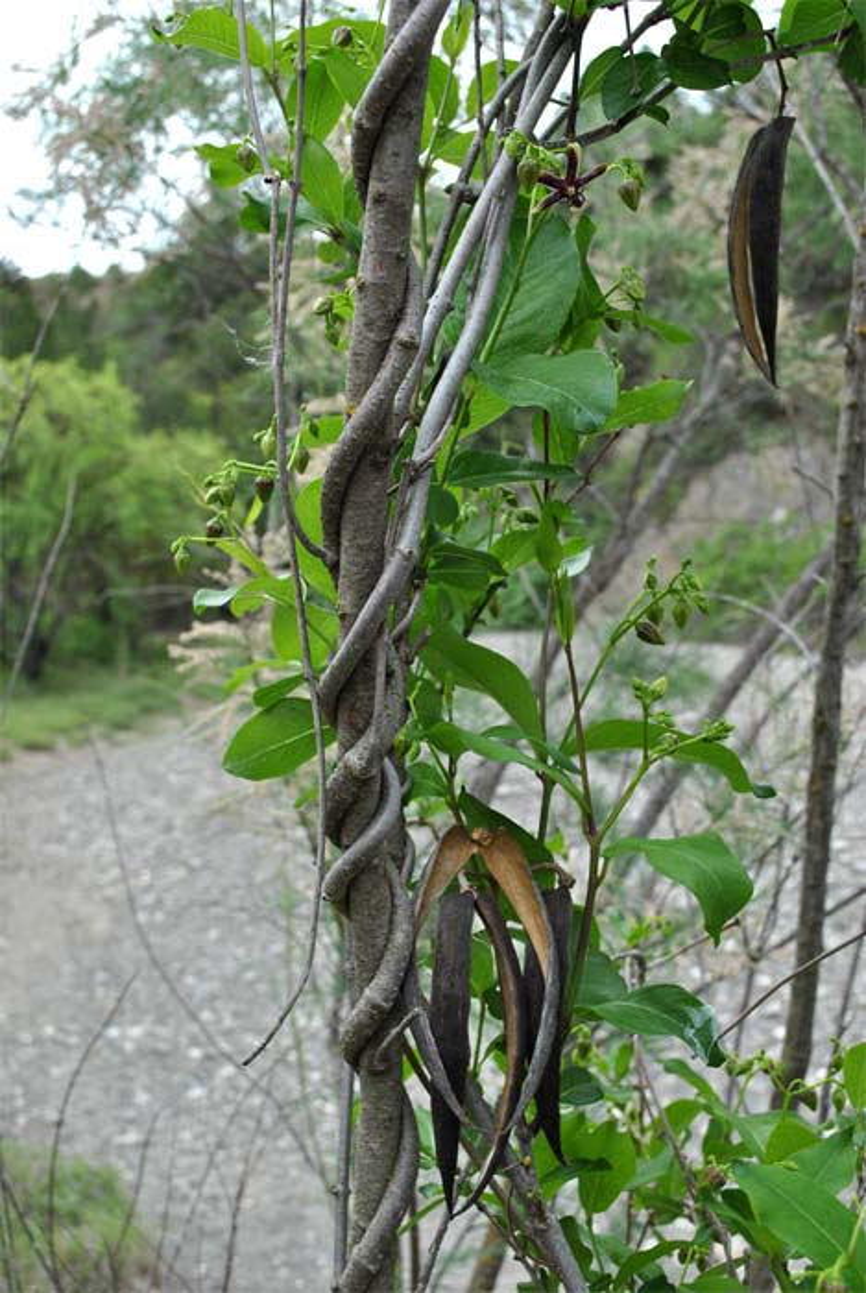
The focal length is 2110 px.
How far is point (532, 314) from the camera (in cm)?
71.3
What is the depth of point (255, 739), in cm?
74.6
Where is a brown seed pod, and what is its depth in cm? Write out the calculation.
Position in the image: (453, 1027)
Edges: (449, 1208), (457, 894)
Apparent span = √((457 - 449)² + (1208 - 894)²) = 314 px
Real span ≈ 10.2 cm
Depth = focal length × real span / apparent span = 2110 × 10.2 / 314 = 68.5 cm
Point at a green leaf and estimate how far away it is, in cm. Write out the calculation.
Position in the image: (687, 754)
Edges: (589, 726), (774, 791)
Apparent span = √((774 - 589)² + (791 - 726)²) = 196 px
Real span ≈ 7.1 cm
Depth = focal length × real span / apparent span = 2110 × 7.1 / 196 = 76.4 cm
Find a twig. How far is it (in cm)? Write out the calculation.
Position in the image: (61, 1123)
Edges: (54, 1286), (135, 972)
Apparent span = √((135 - 54)² + (1286 - 972)²) = 324 px
Real span ≈ 17.6 cm
Depth = focal length × real span / apparent span = 2110 × 17.6 / 324 = 114.6 cm
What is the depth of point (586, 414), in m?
0.669
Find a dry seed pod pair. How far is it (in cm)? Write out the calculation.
Position in the image: (514, 989)
Edges: (484, 1188), (492, 833)
Apparent span = √((492 - 484)² + (1188 - 833)²) = 355 px
Real span ≈ 11.6 cm
Depth = focal length × real span / apparent span = 2110 × 11.6 / 355 = 68.9 cm
